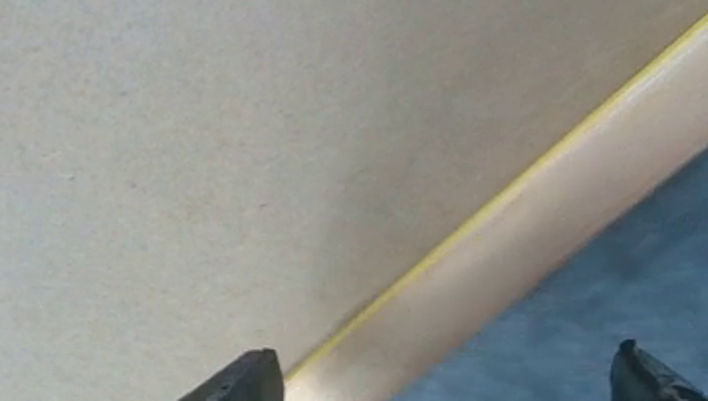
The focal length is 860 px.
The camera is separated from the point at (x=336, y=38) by 15 cm.
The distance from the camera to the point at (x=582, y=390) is 17 cm.
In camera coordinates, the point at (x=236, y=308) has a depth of 18 cm.
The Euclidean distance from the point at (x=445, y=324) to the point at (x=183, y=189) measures 6 cm.
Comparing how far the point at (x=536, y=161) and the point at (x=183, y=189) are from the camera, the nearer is the point at (x=536, y=161).
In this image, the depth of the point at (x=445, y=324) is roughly 16 cm.
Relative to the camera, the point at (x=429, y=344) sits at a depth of 16 cm.
